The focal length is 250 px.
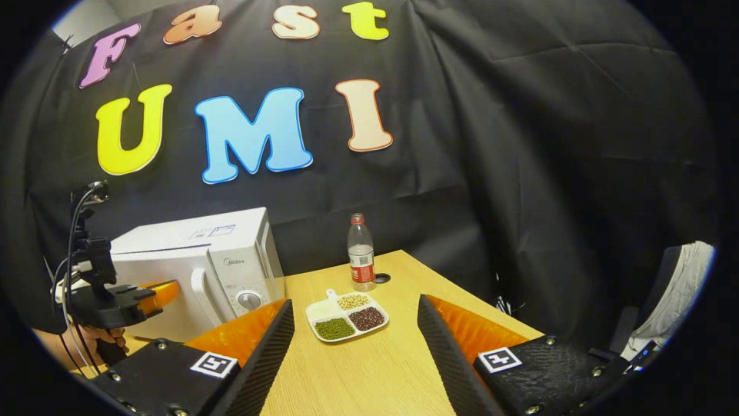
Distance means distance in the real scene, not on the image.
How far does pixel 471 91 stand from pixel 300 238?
837mm

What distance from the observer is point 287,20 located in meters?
0.63

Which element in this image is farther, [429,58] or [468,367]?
[429,58]

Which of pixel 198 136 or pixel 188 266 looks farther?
pixel 198 136

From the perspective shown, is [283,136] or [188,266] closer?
[188,266]

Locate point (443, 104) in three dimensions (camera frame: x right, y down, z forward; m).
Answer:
(0.289, -0.441, 0.839)

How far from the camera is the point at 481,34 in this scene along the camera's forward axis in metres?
0.63

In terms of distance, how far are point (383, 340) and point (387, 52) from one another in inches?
41.43

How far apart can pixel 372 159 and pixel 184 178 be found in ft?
2.00

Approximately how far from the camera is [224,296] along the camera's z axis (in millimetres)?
345

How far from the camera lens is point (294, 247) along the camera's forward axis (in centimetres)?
73.2

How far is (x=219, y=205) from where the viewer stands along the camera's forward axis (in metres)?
0.64

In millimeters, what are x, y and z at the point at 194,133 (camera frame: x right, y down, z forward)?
(-521, -251, 573)

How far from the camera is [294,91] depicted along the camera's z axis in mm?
681

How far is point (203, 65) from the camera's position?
0.54m

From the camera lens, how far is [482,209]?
0.86m

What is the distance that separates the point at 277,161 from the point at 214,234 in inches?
14.29

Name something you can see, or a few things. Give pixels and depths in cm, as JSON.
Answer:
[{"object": "bottle", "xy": [360, 251], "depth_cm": 57.2}]
